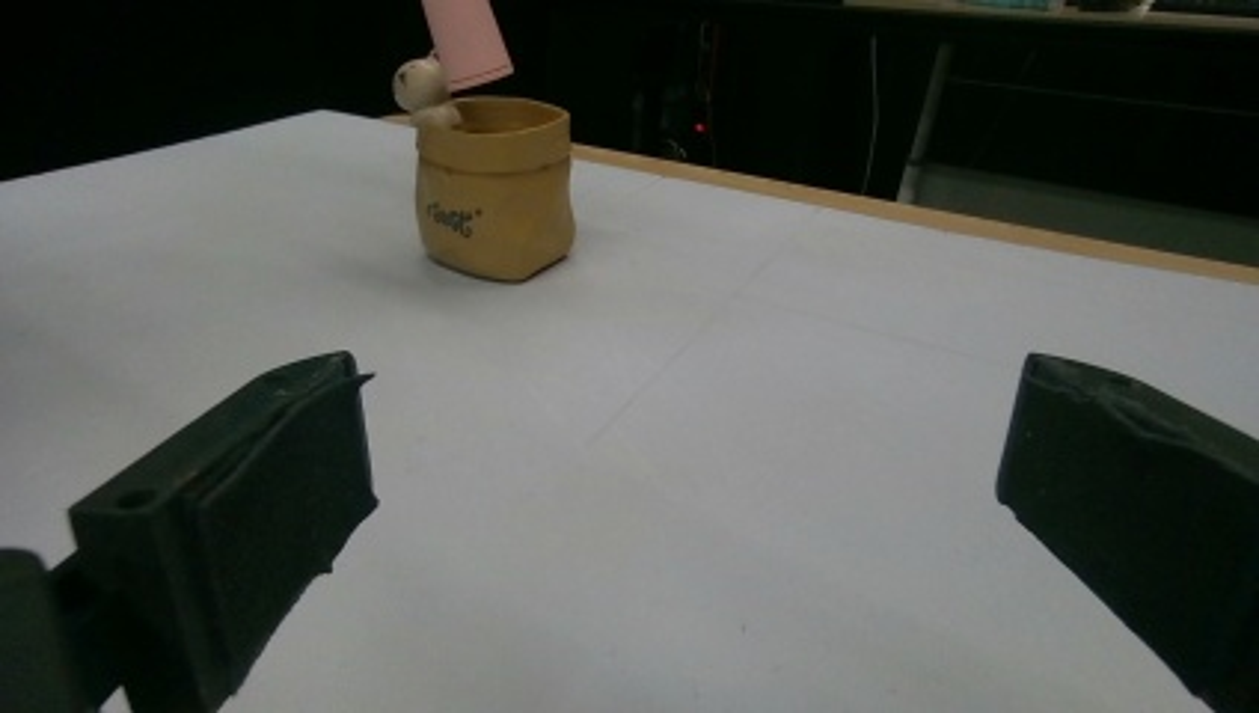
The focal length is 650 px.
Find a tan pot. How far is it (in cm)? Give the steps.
Position in the image: (497, 161)
Edges: (417, 190), (568, 190)
Span in pixels = 568 - 417 = 151 px
Real span ≈ 7.6 cm
Depth = focal length · real span / span in pixels = 650 · 7.6 / 151 = 32.7 cm
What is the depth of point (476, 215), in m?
0.312
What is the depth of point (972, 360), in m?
0.276
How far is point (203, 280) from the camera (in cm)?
33.2
